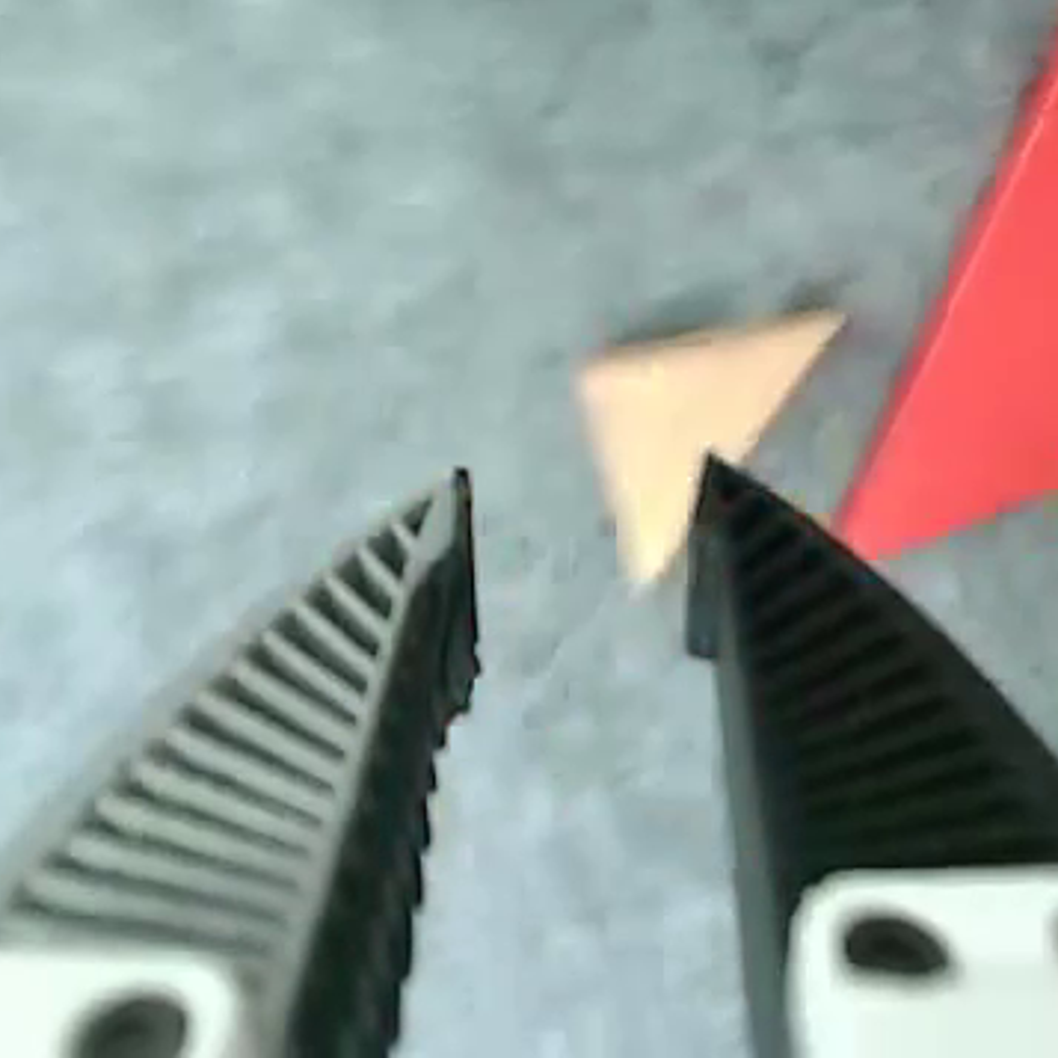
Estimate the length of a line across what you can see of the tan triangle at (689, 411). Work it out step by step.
True size ~ 2.3 cm
Edges: (604, 350), (749, 454)
Size in pixels = sqrt((749 - 604)**2 + (454 - 350)**2) = 178 px
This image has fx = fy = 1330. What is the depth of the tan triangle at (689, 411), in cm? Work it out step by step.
Depth = focal length * true size / size in pixels = 1330 * 2.3 / 178 = 17.2 cm
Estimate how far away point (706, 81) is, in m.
0.167
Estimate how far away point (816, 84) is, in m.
0.167
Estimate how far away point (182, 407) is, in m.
0.185
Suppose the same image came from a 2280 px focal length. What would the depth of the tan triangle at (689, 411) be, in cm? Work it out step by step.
Depth = focal length * true size / size in pixels = 2280 * 2.3 / 178 = 29.5 cm
